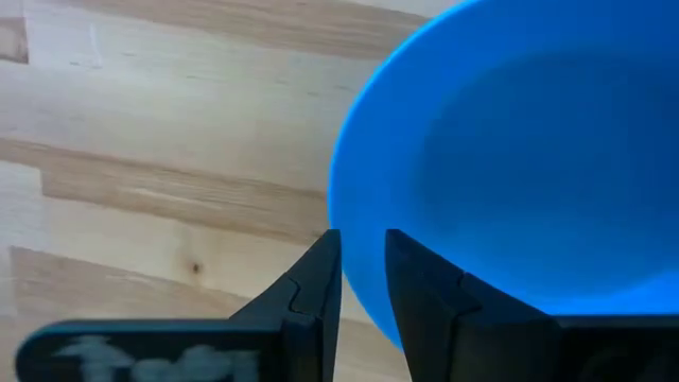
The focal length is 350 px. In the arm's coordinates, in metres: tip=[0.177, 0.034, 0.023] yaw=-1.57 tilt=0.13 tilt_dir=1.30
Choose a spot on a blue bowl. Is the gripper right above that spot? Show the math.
Blue bowl: pixel (507, 150)
Where the gripper would land: (373, 224)
Offset right in the image ~ 0.049 m
Offset up in the image ~ 0.025 m
Image right, in the arm's axes = (cos(yaw), sin(yaw)) = (cos(-1.57), sin(-1.57)) = (0.001, -1.000)
Image up, in the arm's axes = (-sin(yaw), cos(yaw)) = (1.000, 0.001)
Move = offset right * image right + offset up * image up = 0.049 * (0.001, -1.000) + 0.025 * (1.000, 0.001) = (0.025, -0.049) m
Goal = tip + move = (0.177, 0.034) + (0.025, -0.049) = (0.202, -0.015) m
Distance to move = sqrt(0.025**2 + (-0.049)**2) = 0.055 m
Lined up (within 0.02 m)? 0.055 >= 0.02, so no
